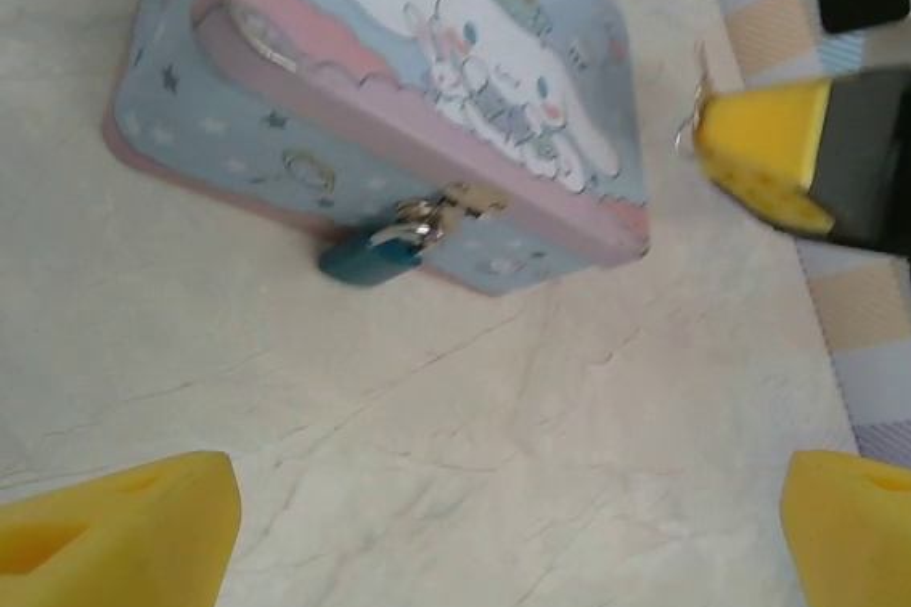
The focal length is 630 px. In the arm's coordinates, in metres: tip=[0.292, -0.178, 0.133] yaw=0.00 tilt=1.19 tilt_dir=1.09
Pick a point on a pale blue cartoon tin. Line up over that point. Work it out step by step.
Pale blue cartoon tin: pixel (404, 71)
Where the gripper would land: (167, 533)
Offset right in the image ~ -0.001 m
Offset up in the image ~ 0.104 m
Image right, in the arm's axes = (cos(yaw), sin(yaw)) = (cos(0.00), sin(0.00)) = (1.000, 0.000)
Image up, in the arm's axes = (-sin(yaw), cos(yaw)) = (0.000, 1.000)
Move = offset right * image right + offset up * image up = -0.001 * (1.000, 0.000) + 0.104 * (0.000, 1.000) = (-0.001, 0.104) m
New position = tip + move = (0.292, -0.178) + (-0.001, 0.104) = (0.291, -0.074) m
Length of the move = sqrt((-0.001)**2 + 0.104**2) = 0.104 m
Lined up already (within 0.02 m)? 0.104 >= 0.02, so no
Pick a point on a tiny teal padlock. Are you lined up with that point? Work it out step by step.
Tiny teal padlock: pixel (373, 257)
Where the gripper would land: (167, 533)
Offset right in the image ~ 0.033 m
Offset up in the image ~ 0.082 m
Image right, in the arm's axes = (cos(yaw), sin(yaw)) = (cos(0.00), sin(0.00)) = (1.000, 0.000)
Image up, in the arm's axes = (-sin(yaw), cos(yaw)) = (0.000, 1.000)
Move = offset right * image right + offset up * image up = 0.033 * (1.000, 0.000) + 0.082 * (0.000, 1.000) = (0.033, 0.082) m
New position = tip + move = (0.292, -0.178) + (0.033, 0.082) = (0.325, -0.096) m
Length of the move = sqrt(0.033**2 + 0.082**2) = 0.088 m
Lined up (within 0.02 m)? 0.088 >= 0.02, so no
